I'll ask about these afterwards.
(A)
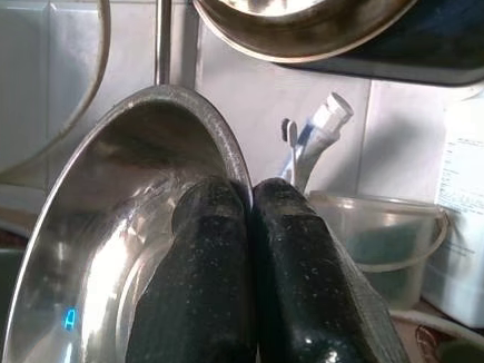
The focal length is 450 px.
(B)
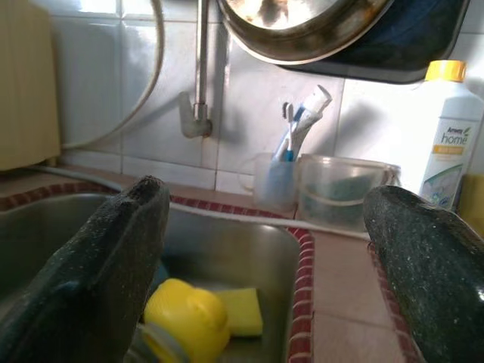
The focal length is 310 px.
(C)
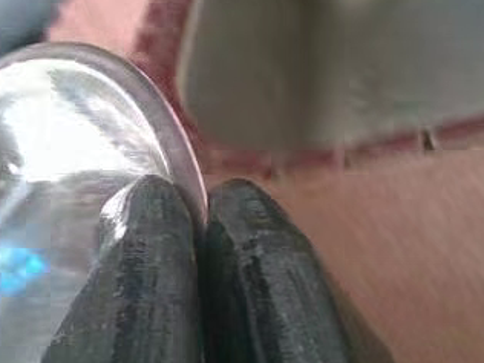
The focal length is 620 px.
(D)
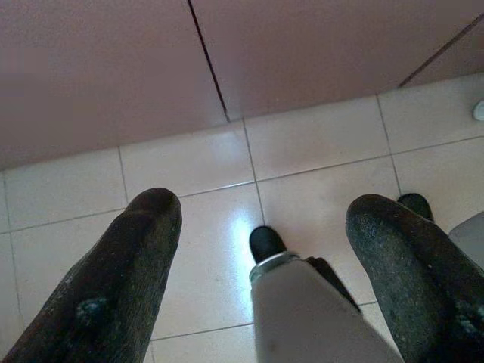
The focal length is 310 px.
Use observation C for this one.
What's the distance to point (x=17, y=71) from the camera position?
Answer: about 15.0cm
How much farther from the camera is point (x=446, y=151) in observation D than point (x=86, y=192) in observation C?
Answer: 46.0cm
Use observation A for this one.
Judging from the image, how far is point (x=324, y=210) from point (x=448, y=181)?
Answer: about 11.5cm
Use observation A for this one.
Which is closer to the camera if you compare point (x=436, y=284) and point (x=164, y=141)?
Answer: point (x=164, y=141)
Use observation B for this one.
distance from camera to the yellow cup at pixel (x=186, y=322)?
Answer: about 30.8cm
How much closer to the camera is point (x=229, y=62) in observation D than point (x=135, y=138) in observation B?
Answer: 14.8cm
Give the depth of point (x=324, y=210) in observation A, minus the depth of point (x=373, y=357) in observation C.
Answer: 32.9cm
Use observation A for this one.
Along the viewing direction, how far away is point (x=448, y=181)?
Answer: about 41.1cm
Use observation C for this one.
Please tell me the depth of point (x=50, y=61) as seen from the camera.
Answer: about 14.3cm
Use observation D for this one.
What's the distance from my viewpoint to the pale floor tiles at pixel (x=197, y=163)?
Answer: about 66.2cm
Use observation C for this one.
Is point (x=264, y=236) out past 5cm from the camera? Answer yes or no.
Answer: yes
